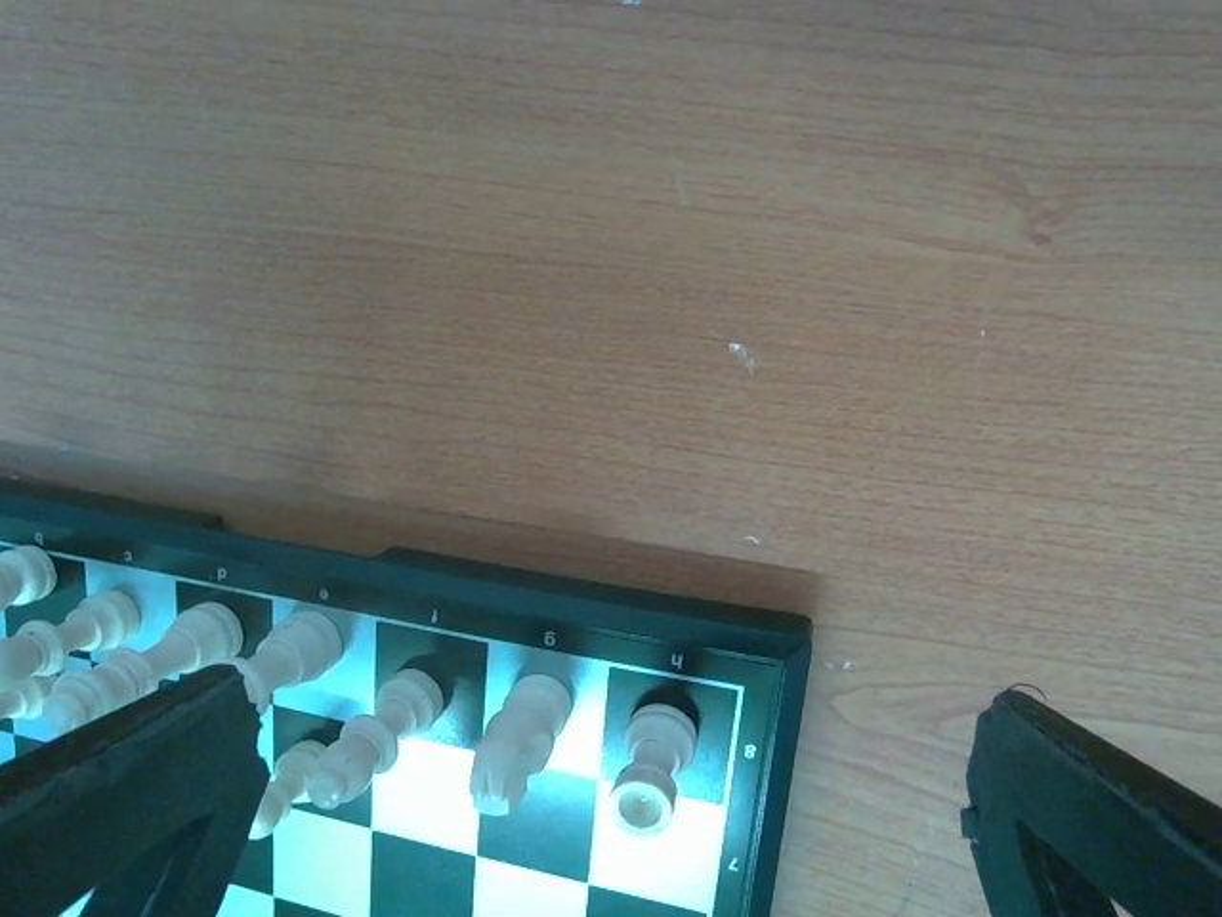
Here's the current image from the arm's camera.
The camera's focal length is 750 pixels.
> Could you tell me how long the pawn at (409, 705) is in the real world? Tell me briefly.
It's about 4.2 centimetres long.
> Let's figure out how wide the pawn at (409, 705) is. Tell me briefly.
It measures about 1.4 centimetres.
